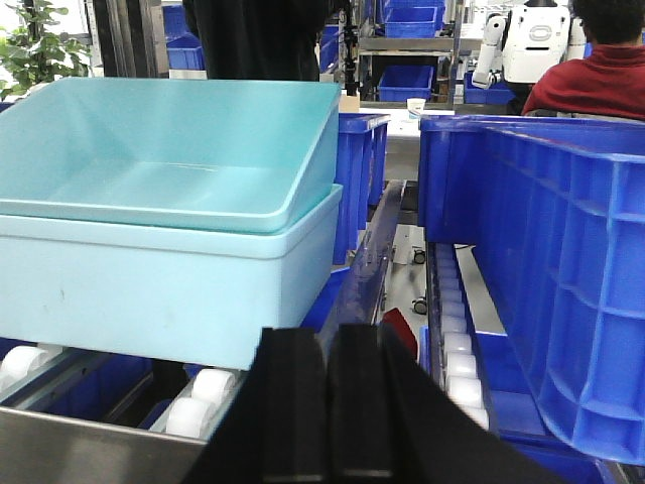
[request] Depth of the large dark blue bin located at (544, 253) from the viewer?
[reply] 340 mm or so.
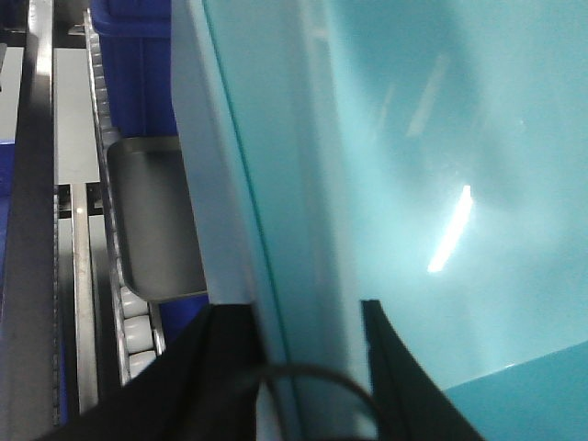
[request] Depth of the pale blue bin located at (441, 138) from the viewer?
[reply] 223 mm or so.
